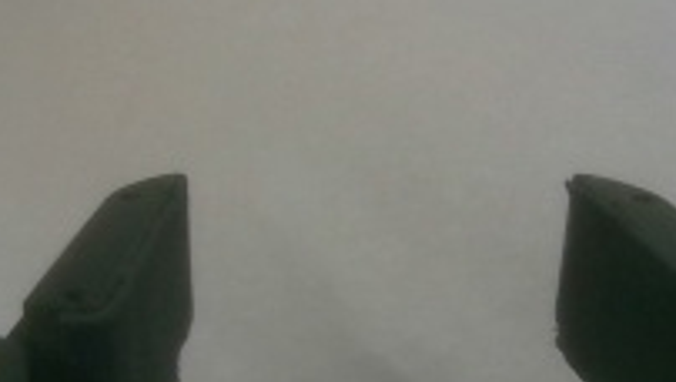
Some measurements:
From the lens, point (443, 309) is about 15.3 centimeters away.
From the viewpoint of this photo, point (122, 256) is 7.8 centimeters away.
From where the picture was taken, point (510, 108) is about 19.0 centimeters away.
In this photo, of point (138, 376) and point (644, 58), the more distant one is point (644, 58).
